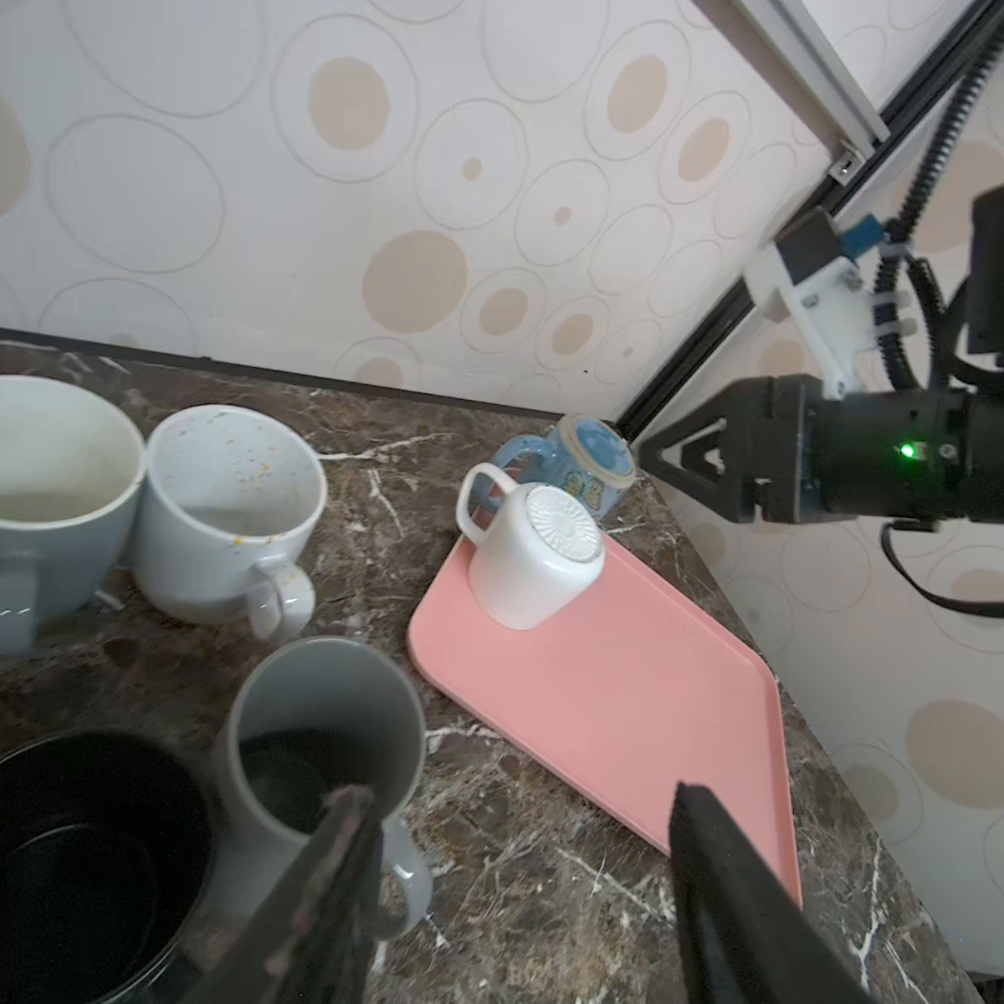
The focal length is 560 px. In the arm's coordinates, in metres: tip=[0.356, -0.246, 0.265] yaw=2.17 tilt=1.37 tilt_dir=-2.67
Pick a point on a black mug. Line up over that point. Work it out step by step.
Black mug: at (60, 860)
Going straight down, the gripper lands: below the image
Error right in the image ≈ -0.080 m
Error up in the image ≈ 0.053 m
Image right, in the arm's axes = (cos(yaw), sin(yaw)) = (cos(2.17), sin(2.17)) = (-0.564, 0.826)
Image up, in the arm's axes = (-sin(yaw), cos(yaw)) = (-0.826, -0.564)
Move = error right × image right + error up × image up = -0.080 × (-0.564, 0.826) + 0.053 × (-0.826, -0.564) = (0.001, -0.096) m
Target = tip + move = (0.356, -0.246) + (0.001, -0.096) = (0.357, -0.342) m
Length of the move = √(0.001² + (-0.096)²) = 0.096 m
Lined up already (within 0.02 m)? 0.096 ≥ 0.02, so no
